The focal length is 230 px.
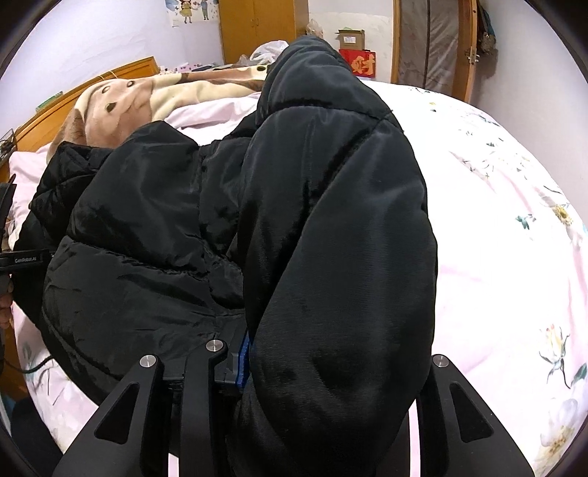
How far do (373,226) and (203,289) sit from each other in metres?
0.130

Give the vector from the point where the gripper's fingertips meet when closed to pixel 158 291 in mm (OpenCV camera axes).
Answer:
(-99, -4, 13)

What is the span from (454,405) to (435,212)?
0.245 m

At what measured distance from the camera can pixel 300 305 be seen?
65 mm

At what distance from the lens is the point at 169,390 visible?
62 millimetres

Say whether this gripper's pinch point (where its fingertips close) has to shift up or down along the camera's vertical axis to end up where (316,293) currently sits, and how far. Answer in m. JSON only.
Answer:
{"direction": "up", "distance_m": 0.023}

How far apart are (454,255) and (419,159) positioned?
0.651 feet

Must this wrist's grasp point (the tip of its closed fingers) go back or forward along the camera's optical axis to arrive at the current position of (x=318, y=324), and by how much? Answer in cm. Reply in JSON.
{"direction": "back", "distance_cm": 6.8}

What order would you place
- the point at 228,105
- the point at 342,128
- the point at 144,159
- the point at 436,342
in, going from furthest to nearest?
the point at 228,105
the point at 144,159
the point at 436,342
the point at 342,128

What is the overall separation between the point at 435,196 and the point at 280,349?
11.37 inches

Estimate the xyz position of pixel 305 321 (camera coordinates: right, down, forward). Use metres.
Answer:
(0.004, 0.022, 0.063)

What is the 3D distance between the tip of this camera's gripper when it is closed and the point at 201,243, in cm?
8.9

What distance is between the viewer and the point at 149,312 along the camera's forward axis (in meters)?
0.133

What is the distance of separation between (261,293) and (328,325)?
0.109 feet

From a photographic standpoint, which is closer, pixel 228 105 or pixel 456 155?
pixel 456 155

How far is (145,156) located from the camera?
16.4 cm

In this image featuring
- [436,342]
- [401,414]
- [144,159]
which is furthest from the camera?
[144,159]

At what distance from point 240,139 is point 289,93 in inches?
3.79

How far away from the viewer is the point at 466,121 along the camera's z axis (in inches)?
17.78

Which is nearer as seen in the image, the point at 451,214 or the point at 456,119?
the point at 451,214

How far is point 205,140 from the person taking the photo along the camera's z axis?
1.358ft

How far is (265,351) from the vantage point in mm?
66

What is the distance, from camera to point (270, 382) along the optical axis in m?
0.062

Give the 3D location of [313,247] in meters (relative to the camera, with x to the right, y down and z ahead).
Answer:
(0.006, 0.000, 0.069)

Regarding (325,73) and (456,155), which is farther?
(456,155)

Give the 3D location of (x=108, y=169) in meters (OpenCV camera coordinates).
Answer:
(-0.165, -0.069, 0.144)

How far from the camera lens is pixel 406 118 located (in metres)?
0.429
